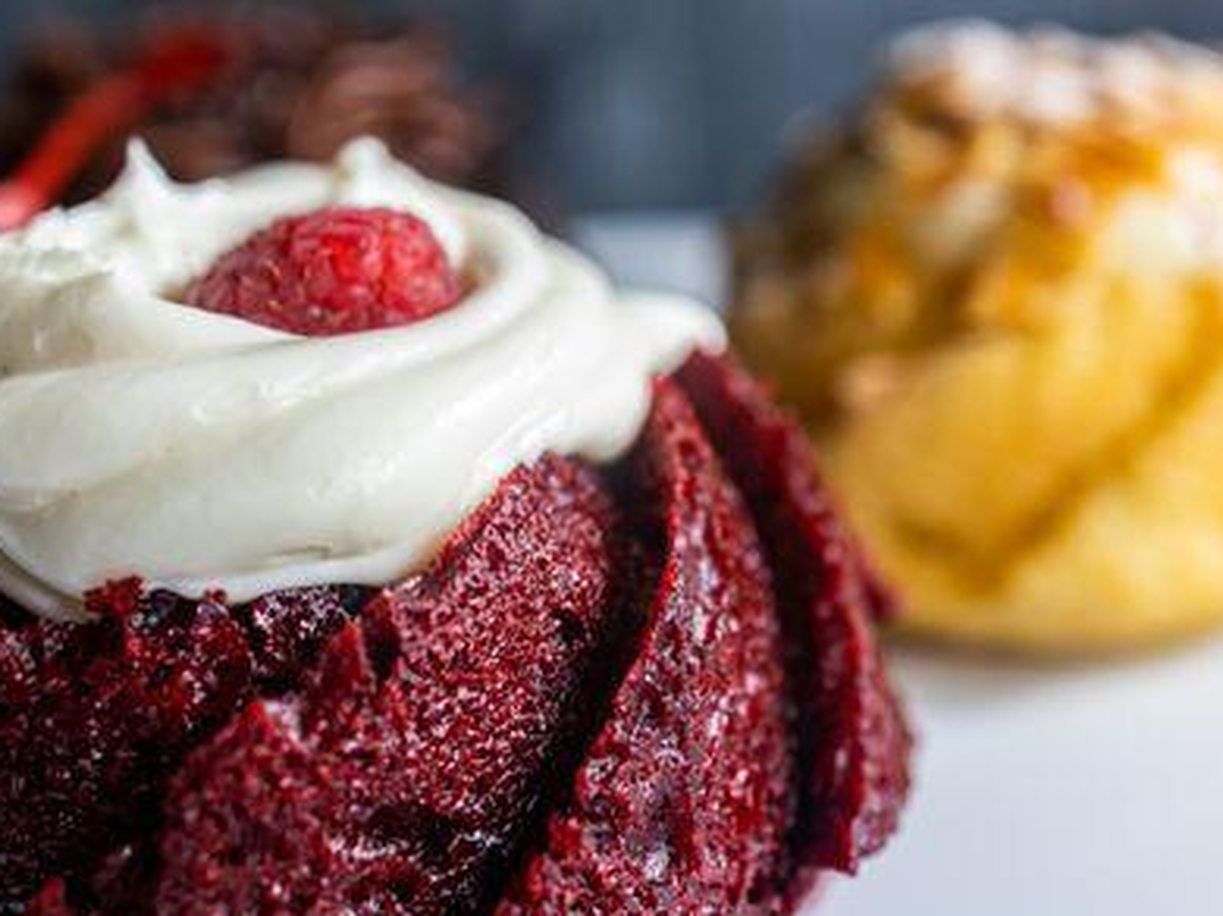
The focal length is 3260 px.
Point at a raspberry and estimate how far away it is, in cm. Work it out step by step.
Pixel: (330, 274)
Edge pixels: (189, 290), (450, 268)
Apparent span = sqrt((450 - 189)^2 + (290 - 268)^2) = 262 px
True span ≈ 1.9 cm
Depth = focal length * true span / apparent span = 3260 * 1.9 / 262 = 23.6 cm
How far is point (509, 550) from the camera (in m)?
0.234
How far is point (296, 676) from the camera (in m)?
0.229
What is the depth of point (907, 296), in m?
0.324
